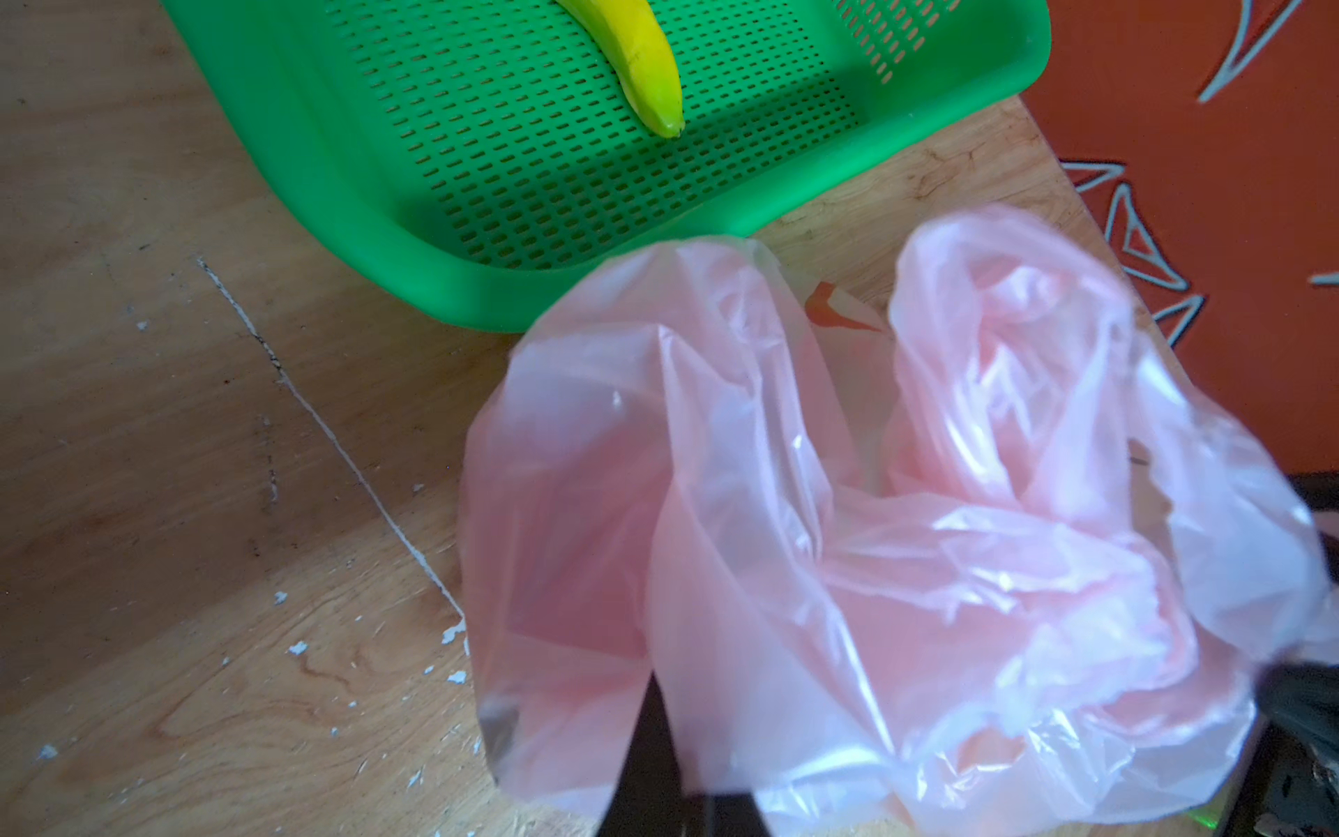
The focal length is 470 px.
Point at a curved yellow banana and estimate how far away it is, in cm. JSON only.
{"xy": [644, 74], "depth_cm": 23.6}
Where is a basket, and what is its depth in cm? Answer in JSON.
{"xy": [443, 134], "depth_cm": 22.3}
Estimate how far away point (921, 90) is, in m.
0.30
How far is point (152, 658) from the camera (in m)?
0.15
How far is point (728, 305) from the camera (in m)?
0.09
